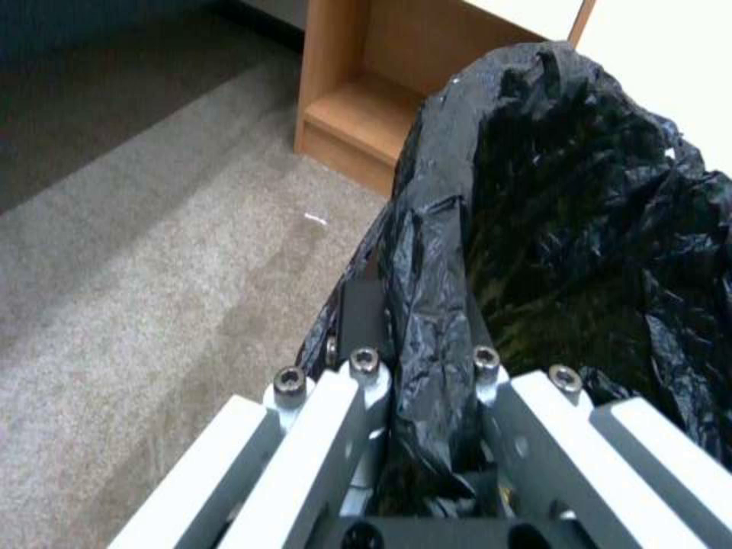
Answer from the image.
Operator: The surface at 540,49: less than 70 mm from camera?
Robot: No
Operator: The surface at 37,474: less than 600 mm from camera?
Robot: Yes
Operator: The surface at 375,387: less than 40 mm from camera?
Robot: No
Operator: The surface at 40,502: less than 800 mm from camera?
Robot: Yes
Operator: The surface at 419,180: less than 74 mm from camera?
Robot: No
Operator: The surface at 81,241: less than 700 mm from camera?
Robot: Yes
